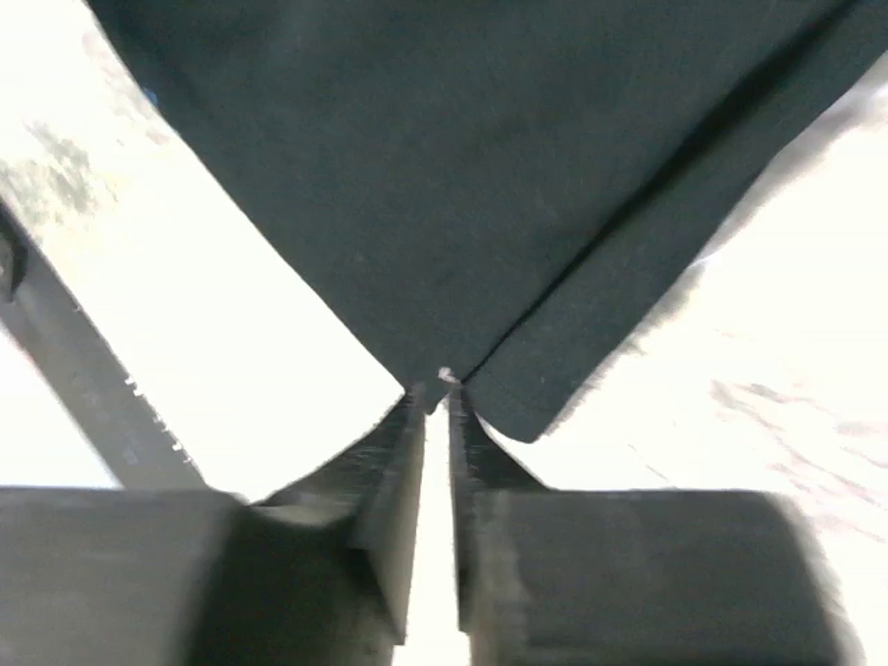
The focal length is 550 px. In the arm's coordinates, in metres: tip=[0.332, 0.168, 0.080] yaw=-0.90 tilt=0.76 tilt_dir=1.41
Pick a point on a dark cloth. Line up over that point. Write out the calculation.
Dark cloth: at (491, 176)
Spot straight below the gripper: (534, 332)
Offset right in the picture: about -0.021 m
Offset up in the picture: about 0.055 m
Picture right, in the arm's axes = (cos(yaw), sin(yaw)) = (cos(-0.90), sin(-0.90)) = (0.622, -0.783)
Picture up, in the arm's axes = (-sin(yaw), cos(yaw)) = (0.783, 0.622)
Move = offset right * picture right + offset up * picture up = -0.021 * (0.622, -0.783) + 0.055 * (0.783, 0.622) = (0.030, 0.051) m
Goal = tip + move = (0.332, 0.168) + (0.030, 0.051) = (0.362, 0.219) m
Distance to move = sqrt(0.030^2 + 0.051^2) = 0.059 m
Lined up already (within 0.02 m)? 0.059 >= 0.02, so no
